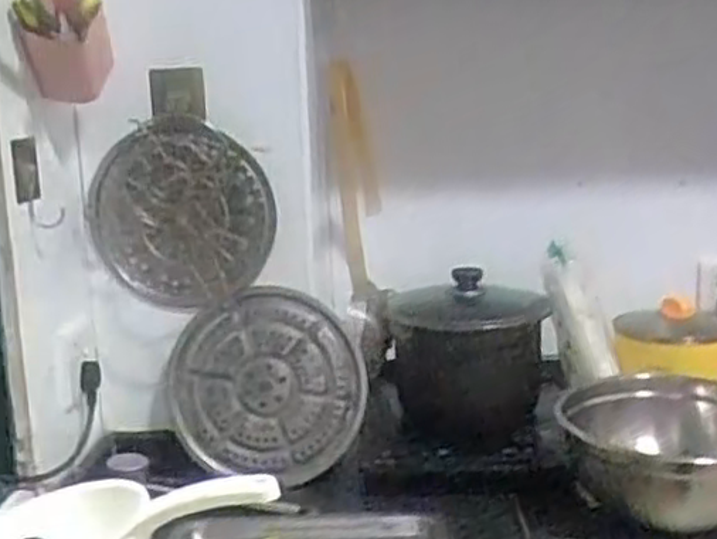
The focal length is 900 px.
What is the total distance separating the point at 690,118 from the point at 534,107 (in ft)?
0.99

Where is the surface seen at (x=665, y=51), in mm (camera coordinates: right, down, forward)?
(484, -343, 1412)

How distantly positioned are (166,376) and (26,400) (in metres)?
0.20

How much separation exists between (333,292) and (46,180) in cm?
60.9

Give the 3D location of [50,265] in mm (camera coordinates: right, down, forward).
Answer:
(-328, -4, 971)

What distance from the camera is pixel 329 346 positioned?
112.1cm

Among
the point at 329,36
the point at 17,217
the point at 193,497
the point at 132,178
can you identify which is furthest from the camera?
the point at 329,36

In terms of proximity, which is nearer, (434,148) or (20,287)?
(20,287)

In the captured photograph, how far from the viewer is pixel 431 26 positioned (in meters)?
1.26

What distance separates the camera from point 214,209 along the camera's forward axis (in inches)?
42.29

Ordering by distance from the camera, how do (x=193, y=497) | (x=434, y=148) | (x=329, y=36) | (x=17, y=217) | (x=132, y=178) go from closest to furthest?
(x=193, y=497) < (x=17, y=217) < (x=132, y=178) < (x=329, y=36) < (x=434, y=148)

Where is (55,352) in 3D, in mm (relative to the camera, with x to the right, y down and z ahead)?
(-335, 92, 1010)

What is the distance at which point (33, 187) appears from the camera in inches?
35.66

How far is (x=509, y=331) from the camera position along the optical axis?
1.12 metres

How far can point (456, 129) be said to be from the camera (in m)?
1.44

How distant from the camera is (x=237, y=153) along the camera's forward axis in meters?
1.05

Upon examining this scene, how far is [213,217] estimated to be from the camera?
1.08m

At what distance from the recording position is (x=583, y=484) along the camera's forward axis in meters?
0.94

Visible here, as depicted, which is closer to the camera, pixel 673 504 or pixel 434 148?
pixel 673 504

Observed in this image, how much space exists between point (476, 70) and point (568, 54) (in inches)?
5.71

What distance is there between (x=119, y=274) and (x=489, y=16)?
0.63 metres

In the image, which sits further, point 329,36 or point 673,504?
point 329,36
